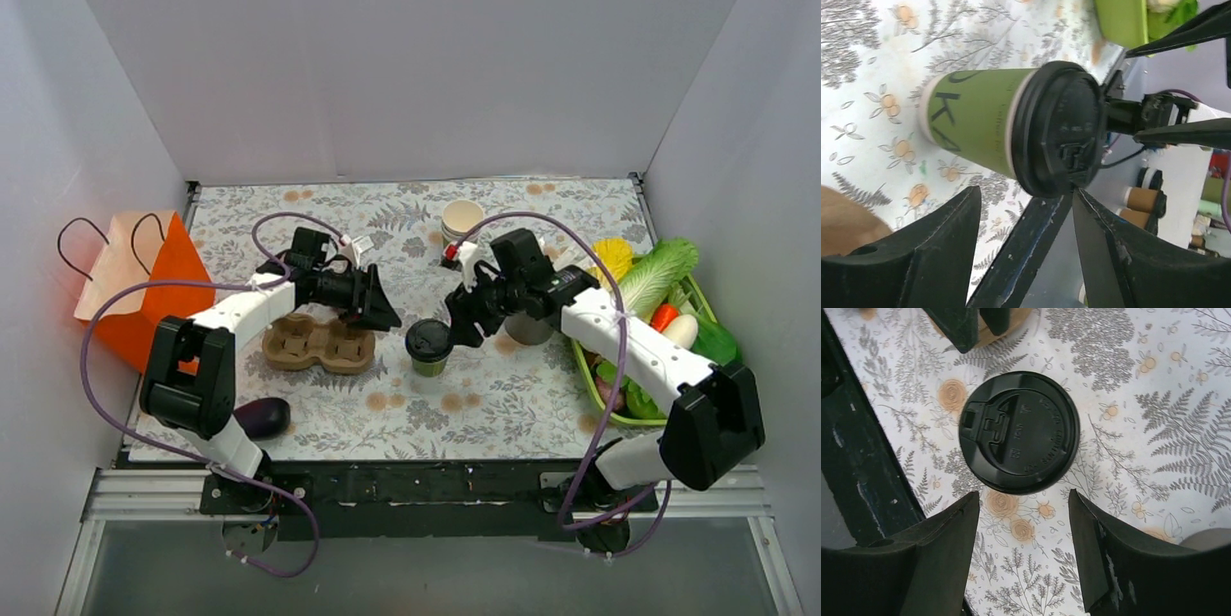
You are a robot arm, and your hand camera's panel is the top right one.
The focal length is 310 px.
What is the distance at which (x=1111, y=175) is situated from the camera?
2.348ft

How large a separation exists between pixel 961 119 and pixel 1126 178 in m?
0.730

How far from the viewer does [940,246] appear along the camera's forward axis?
0.086 metres

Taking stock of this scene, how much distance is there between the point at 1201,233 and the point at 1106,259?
2.793m

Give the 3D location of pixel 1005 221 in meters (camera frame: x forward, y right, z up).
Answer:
(0.372, -0.025, -0.083)

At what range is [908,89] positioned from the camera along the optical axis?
22.6 centimetres

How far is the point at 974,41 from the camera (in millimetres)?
272

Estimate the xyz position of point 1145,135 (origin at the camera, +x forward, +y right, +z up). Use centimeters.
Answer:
(20.9, 8.2, 1.3)

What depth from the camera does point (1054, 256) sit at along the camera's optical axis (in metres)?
0.529

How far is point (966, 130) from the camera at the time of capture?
7.78 inches

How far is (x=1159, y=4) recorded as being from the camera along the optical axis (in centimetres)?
41.3

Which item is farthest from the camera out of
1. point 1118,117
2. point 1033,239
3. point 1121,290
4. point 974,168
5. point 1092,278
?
point 1118,117

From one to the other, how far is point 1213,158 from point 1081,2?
285.0 centimetres

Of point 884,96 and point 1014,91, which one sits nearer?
point 1014,91

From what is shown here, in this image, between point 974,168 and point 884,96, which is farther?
point 974,168

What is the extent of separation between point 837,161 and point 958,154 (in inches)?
3.05

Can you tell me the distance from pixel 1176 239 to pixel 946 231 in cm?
260.3

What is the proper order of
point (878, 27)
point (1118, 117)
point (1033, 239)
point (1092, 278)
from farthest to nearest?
point (1118, 117), point (1033, 239), point (878, 27), point (1092, 278)

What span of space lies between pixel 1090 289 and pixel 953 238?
0.053 metres

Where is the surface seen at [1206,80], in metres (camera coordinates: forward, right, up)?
(0.730, 0.436, 0.177)

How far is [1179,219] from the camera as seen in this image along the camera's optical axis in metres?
2.385

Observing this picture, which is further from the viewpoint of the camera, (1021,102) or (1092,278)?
(1021,102)

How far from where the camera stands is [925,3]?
0.732 ft
